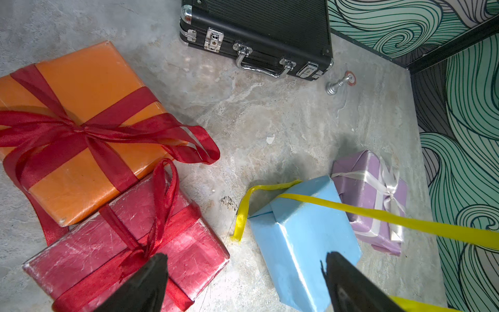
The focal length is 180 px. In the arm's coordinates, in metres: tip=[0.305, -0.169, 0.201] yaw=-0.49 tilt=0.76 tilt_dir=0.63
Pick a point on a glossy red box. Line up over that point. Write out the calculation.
Glossy red box: at (189, 243)
Spot straight below the gripper: (206, 226)
Error right in the image: about -0.018 m
Error up in the image: about -0.017 m
Image right, in the arm's axes = (cos(yaw), sin(yaw)) = (cos(-0.49), sin(-0.49)) = (0.882, -0.471)
Image up, in the arm's axes = (-sin(yaw), cos(yaw)) = (0.471, 0.882)
Move = error right * image right + error up * image up = -0.018 * (0.882, -0.471) + (-0.017) * (0.471, 0.882) = (-0.024, -0.007) m
Goal = tip + move = (0.305, -0.169) + (-0.024, -0.007) = (0.281, -0.176) m
Distance to move = sqrt((-0.024)^2 + (-0.007)^2) = 0.025 m
Lined up before moving (within 0.02 m)? 0.025 >= 0.02, so no
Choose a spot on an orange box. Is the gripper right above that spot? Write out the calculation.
Orange box: at (89, 70)
Spot straight below the gripper: (206, 226)
Error right in the image: about -0.128 m
Error up in the image: about 0.153 m
Image right, in the arm's axes = (cos(yaw), sin(yaw)) = (cos(-0.49), sin(-0.49)) = (0.882, -0.471)
Image up, in the arm's axes = (-sin(yaw), cos(yaw)) = (0.471, 0.882)
Move = error right * image right + error up * image up = -0.128 * (0.882, -0.471) + 0.153 * (0.471, 0.882) = (-0.041, 0.195) m
Goal = tip + move = (0.305, -0.169) + (-0.041, 0.195) = (0.264, 0.026) m
Distance to move = sqrt((-0.041)^2 + 0.195^2) = 0.199 m
Lined up (within 0.02 m)? 0.199 >= 0.02, so no
